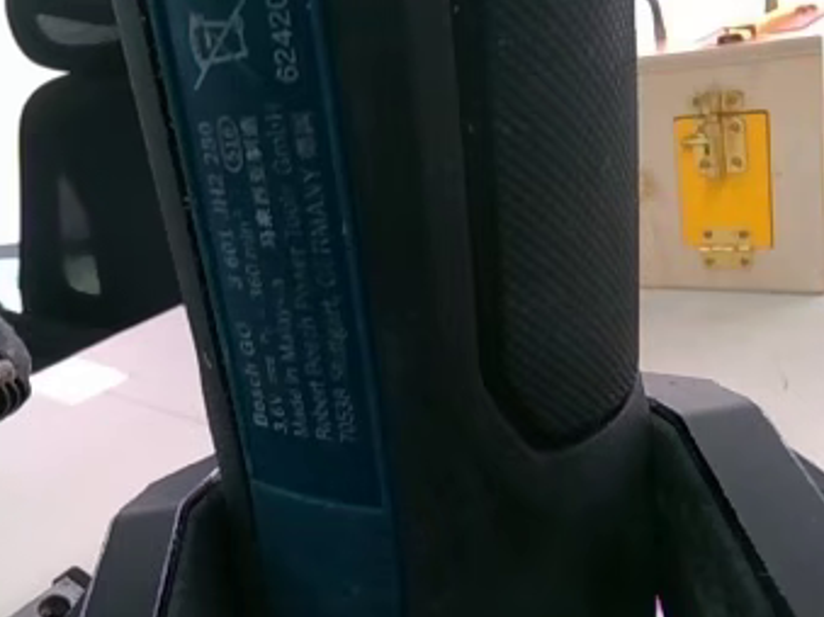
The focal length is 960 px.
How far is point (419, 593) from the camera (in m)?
0.073
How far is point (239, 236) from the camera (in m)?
0.065
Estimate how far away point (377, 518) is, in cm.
7.0
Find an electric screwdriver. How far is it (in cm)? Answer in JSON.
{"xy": [377, 37], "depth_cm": 5.7}
